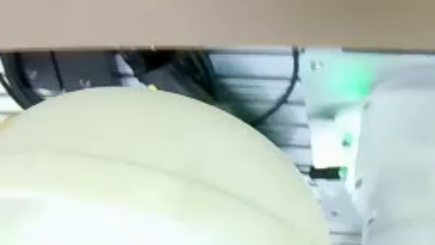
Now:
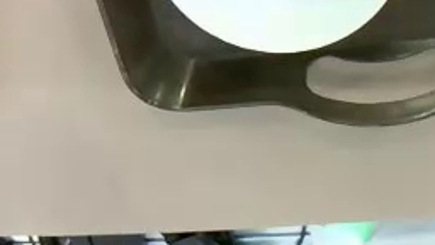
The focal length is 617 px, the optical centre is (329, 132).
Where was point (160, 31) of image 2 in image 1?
out of view
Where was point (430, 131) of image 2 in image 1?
out of view
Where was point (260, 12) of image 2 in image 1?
out of view
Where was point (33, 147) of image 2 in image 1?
out of view
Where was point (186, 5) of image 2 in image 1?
out of view
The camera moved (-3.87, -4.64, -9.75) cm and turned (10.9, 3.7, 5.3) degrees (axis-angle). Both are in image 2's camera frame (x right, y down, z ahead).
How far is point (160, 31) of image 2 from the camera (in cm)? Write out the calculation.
Same point in image 1: out of view, so can't triangulate
Estimated depth ≈ 34.2 cm
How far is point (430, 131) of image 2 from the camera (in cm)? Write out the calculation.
Same point in image 1: out of view, so can't triangulate
Estimated depth ≈ 38.3 cm
